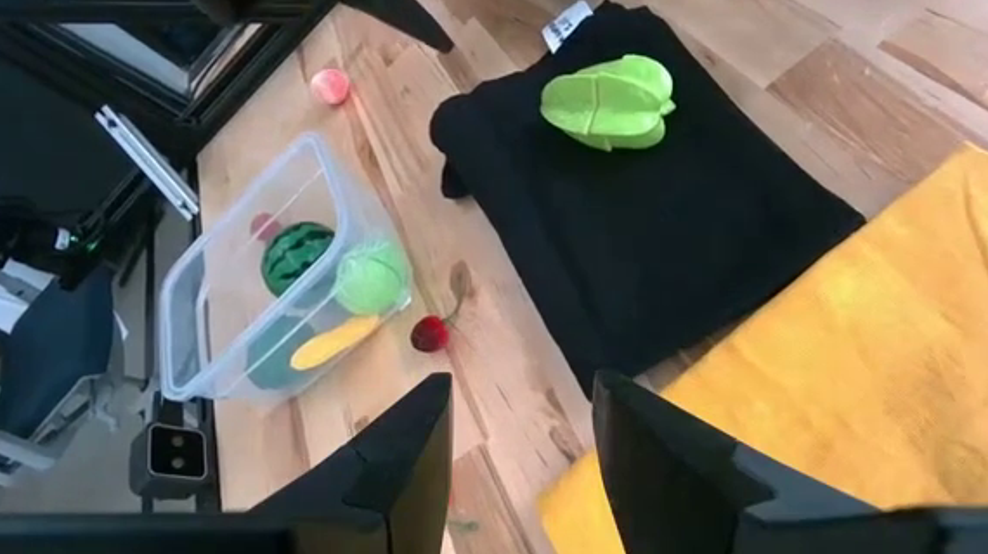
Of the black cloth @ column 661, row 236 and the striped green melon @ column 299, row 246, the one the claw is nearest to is the black cloth.
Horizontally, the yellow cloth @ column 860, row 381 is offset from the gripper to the right.
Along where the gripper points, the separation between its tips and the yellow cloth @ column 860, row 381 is 90 mm.
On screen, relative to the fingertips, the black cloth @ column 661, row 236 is higher.
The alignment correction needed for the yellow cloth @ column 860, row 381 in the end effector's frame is 134 mm right and 48 mm down.
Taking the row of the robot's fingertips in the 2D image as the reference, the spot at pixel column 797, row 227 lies above it.
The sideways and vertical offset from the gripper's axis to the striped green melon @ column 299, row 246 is 130 mm left and 44 mm down.
